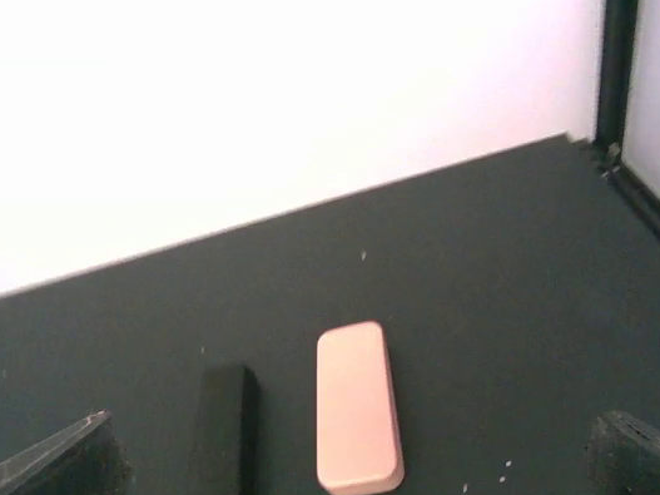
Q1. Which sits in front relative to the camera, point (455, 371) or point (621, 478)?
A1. Point (621, 478) is closer to the camera.

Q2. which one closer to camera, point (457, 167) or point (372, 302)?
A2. point (372, 302)

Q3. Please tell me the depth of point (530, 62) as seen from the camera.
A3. 0.619 m or so.

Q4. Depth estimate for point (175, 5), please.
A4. 0.564 m.

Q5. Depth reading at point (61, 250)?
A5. Estimated at 0.781 m.

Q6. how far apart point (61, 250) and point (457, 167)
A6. 0.622 m

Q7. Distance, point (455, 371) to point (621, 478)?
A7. I'd say 0.394 m.

